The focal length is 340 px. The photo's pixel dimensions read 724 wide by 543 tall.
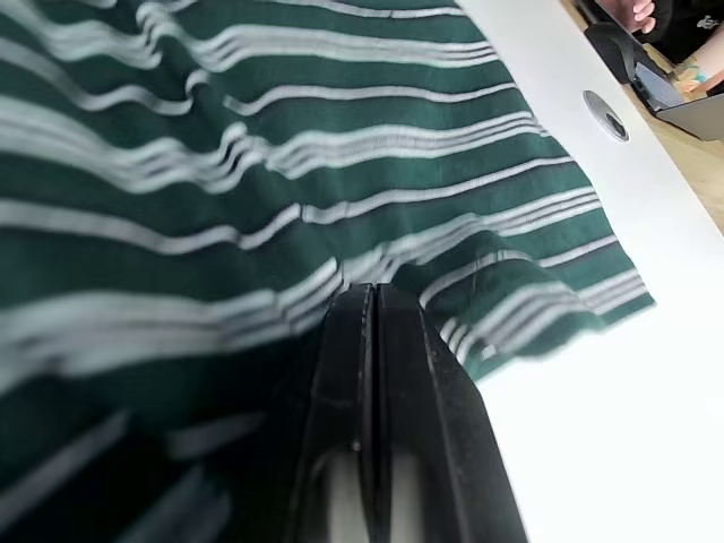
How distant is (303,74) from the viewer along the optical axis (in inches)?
5.09

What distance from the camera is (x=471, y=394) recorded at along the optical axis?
6.0 centimetres

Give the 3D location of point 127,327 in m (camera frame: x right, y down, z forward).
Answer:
(-0.064, 0.011, 0.092)

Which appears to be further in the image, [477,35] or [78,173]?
[477,35]

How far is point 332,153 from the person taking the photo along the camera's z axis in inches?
4.80

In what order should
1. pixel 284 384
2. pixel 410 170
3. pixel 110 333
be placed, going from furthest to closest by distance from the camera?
pixel 410 170
pixel 110 333
pixel 284 384

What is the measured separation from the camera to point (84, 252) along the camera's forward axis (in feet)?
0.306

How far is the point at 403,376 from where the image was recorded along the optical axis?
6.1cm

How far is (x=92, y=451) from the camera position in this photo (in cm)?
8.2

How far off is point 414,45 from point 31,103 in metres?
0.144

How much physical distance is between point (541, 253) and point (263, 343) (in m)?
0.116

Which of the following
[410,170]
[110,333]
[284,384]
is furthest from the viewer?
[410,170]

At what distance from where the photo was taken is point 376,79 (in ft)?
0.464

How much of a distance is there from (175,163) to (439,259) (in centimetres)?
8.9

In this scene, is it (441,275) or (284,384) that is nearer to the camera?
(284,384)

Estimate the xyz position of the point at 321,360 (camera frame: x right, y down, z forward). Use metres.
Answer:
(-0.008, 0.014, 0.064)

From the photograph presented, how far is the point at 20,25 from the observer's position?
0.103m

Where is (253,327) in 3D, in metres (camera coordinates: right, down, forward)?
(-0.030, 0.011, 0.093)

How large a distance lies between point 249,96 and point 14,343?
9.9 cm

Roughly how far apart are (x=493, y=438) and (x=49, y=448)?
3.80 inches

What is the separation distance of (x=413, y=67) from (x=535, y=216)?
0.084 metres

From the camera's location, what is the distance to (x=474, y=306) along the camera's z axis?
0.107 m

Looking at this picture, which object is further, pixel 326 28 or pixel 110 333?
pixel 326 28
